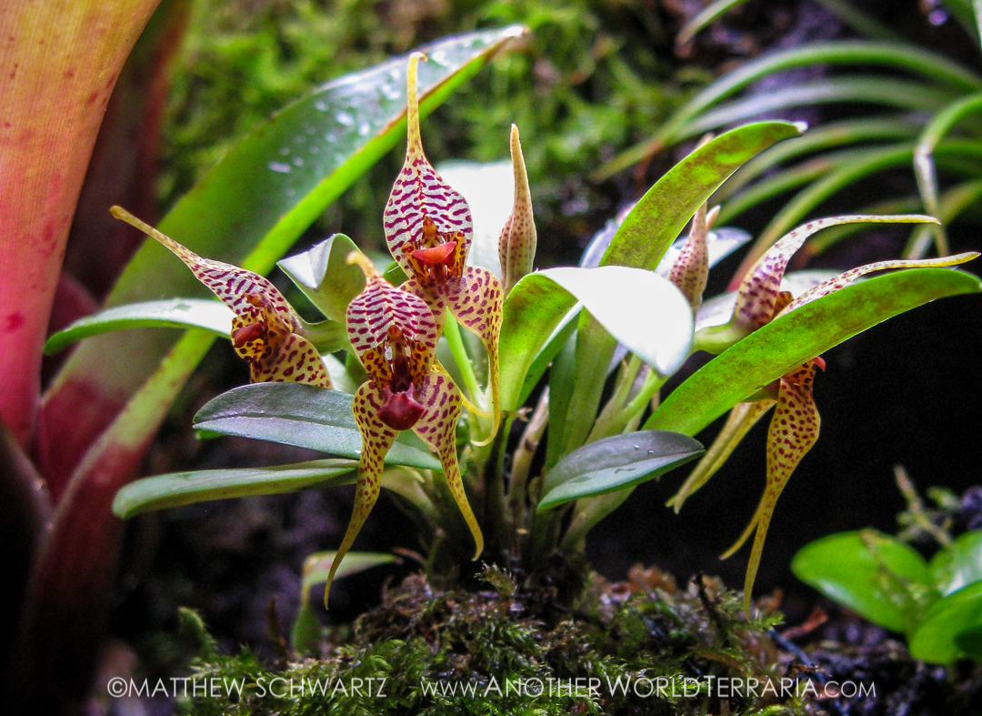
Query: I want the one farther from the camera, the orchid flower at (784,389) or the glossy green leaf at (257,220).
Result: The glossy green leaf.
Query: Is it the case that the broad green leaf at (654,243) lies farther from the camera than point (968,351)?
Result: No.
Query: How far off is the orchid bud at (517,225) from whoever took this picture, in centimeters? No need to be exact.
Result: 7 cm.
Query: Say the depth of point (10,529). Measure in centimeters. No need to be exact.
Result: 10 cm.
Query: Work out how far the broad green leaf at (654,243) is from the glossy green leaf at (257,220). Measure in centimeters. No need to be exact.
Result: 6 cm.
